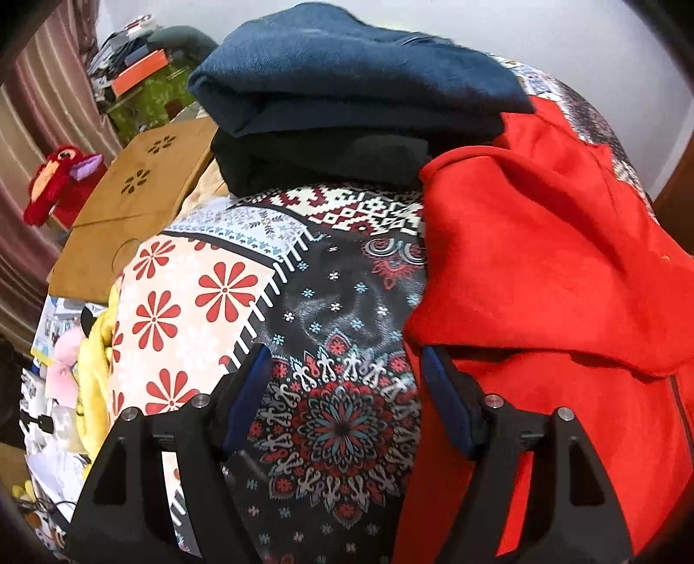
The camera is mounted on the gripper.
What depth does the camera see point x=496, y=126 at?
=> 16 cm
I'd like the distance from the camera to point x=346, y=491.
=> 10 cm
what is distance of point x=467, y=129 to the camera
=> 16 cm
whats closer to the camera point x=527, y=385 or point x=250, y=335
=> point x=527, y=385
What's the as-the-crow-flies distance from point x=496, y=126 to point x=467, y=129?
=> 3 cm
